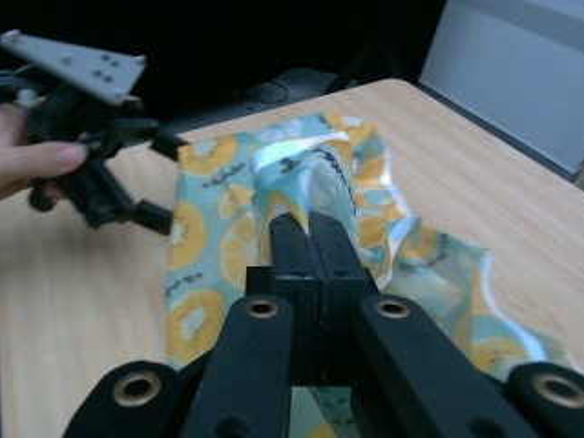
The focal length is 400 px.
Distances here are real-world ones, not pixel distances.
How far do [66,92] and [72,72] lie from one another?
1.6cm

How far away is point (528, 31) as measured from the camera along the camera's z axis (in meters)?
1.360

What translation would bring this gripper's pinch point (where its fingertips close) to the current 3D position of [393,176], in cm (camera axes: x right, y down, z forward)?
(11.5, -5.6, 35.5)

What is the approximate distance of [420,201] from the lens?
1.451 feet

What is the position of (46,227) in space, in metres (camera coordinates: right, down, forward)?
(-0.245, 0.008, 0.379)

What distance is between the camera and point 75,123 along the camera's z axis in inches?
10.68

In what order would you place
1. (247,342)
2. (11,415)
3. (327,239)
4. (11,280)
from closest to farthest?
1. (247,342)
2. (327,239)
3. (11,415)
4. (11,280)

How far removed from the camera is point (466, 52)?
157.7 cm

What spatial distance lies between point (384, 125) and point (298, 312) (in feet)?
1.664

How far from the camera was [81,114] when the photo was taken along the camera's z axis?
26.9 centimetres

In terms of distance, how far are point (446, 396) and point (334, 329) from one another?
2.9 cm

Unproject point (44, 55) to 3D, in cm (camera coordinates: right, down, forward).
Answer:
(-15.8, -10.4, 24.2)

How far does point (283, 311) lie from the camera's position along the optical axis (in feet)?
0.227

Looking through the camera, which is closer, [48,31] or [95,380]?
[95,380]

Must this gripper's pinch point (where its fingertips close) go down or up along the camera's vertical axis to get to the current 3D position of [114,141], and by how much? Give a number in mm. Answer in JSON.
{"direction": "up", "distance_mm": 69}

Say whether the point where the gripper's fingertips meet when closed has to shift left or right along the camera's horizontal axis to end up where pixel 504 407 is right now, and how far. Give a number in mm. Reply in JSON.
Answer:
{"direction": "right", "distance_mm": 24}

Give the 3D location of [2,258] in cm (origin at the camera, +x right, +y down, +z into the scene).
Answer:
(-26.9, 3.7, 35.0)

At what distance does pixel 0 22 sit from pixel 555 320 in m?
1.151

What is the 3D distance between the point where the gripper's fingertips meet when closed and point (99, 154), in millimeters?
234

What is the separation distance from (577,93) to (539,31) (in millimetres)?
239

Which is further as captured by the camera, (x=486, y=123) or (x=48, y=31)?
(x=486, y=123)

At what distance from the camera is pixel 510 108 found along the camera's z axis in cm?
149.8

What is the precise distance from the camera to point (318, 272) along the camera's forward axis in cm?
8.1

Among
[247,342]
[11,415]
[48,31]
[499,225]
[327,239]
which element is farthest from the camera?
[48,31]

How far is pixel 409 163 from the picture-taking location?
0.489m

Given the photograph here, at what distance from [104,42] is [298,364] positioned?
1180mm

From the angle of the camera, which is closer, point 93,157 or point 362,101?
point 93,157
